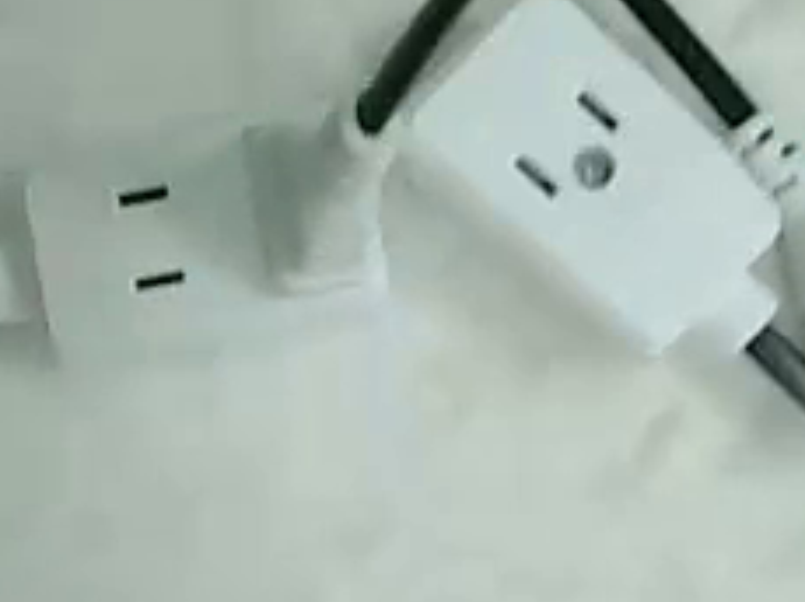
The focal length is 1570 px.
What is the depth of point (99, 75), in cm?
23.0
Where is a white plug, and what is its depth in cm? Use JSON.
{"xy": [554, 134], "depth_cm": 21.0}
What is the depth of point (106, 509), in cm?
22.9
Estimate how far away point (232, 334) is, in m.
0.228
